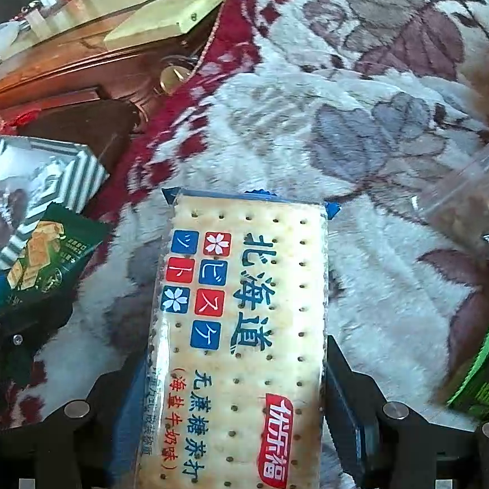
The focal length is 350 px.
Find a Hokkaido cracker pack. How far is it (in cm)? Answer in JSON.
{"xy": [233, 405], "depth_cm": 9.7}
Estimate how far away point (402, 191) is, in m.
0.204
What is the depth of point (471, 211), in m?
0.165
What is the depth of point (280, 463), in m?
0.089
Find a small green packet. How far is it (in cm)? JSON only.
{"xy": [64, 239], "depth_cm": 16.7}
